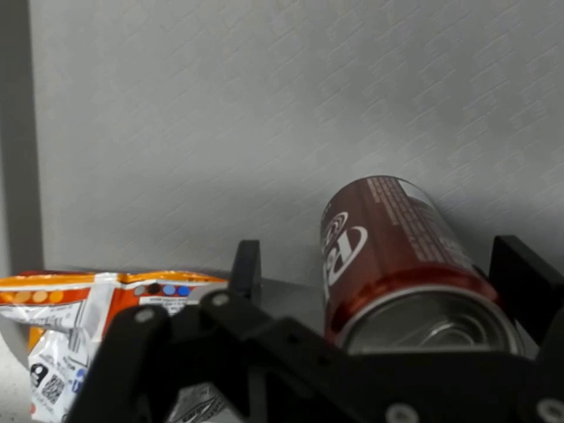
Camera distance of point (87, 129)?
A) 0.212 meters
B) 0.102 meters
A
Please tell me the depth of point (47, 403) as seen from the camera.
A) 0.095 meters
B) 0.436 meters
C) 0.203 meters
C
i need the depth for point (482, 83)
A) 0.088 meters
B) 0.190 meters
B
Guess how far point (415, 266) is from the lens.
A) 0.079 meters
B) 0.119 meters
B
Camera-to-point (321, 59) range?
A) 0.361 meters
B) 0.192 meters
B
From where the camera is, is point (497, 147) the more distant one compared to point (317, 279)?
A) No
B) Yes
A
What is the distance between point (317, 279) and point (87, 129), measured point to point?
A) 0.139 meters
B) 0.539 meters
C) 0.274 meters
A
If you stretched a string from point (415, 266) straight to point (321, 59), how long would it be?
A) 0.113 meters
B) 0.057 meters
A
